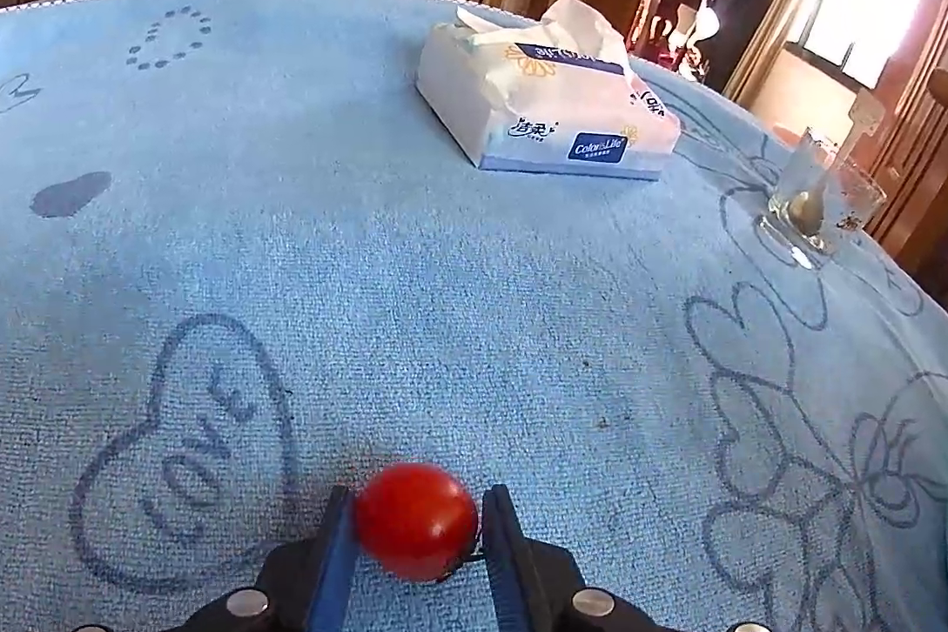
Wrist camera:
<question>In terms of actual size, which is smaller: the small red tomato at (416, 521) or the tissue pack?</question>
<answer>small red tomato</answer>
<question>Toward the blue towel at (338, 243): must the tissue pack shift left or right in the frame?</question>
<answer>left</answer>
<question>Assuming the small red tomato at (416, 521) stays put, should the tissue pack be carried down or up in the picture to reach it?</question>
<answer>down</answer>
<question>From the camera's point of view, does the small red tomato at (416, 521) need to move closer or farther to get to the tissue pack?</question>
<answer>farther</answer>
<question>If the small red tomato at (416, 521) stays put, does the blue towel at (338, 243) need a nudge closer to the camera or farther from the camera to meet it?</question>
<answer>closer</answer>
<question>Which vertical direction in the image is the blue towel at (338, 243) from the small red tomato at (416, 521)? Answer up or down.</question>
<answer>up</answer>
